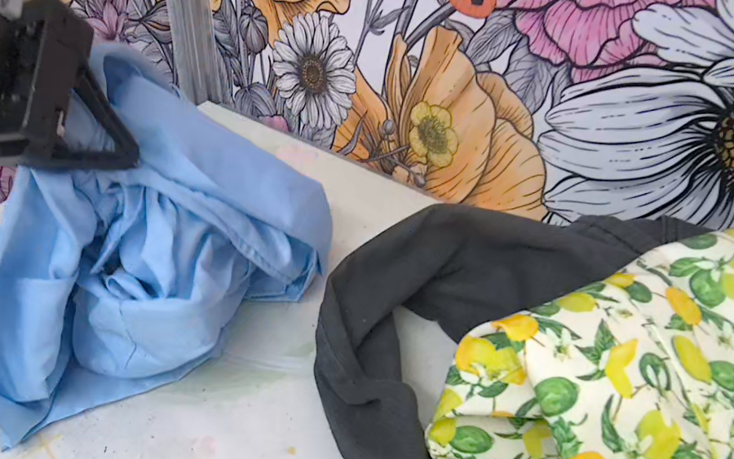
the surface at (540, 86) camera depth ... 53.7 cm
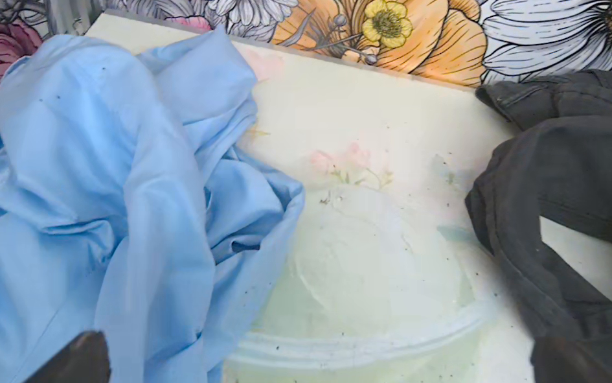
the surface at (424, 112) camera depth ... 46.8 cm
